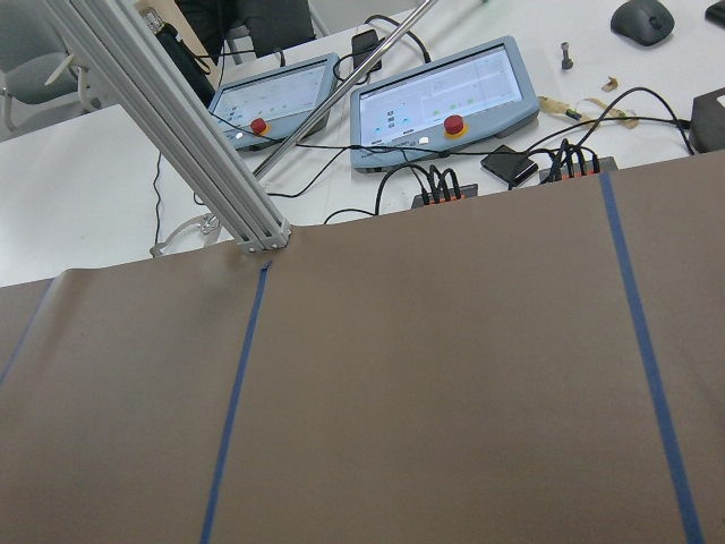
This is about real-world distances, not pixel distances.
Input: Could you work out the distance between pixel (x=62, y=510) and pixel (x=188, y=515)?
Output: Approx. 165 mm.
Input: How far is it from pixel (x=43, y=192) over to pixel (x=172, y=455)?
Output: Approx. 984 mm.
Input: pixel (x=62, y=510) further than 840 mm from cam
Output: No.
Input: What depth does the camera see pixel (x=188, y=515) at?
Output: Approx. 496 mm.
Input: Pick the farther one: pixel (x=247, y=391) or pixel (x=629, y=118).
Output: Pixel (x=629, y=118).
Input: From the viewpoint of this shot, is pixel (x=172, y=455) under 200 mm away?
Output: No.
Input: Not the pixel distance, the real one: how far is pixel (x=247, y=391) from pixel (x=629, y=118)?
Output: Approx. 612 mm.
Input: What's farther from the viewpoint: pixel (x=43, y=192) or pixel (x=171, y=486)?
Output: Pixel (x=43, y=192).
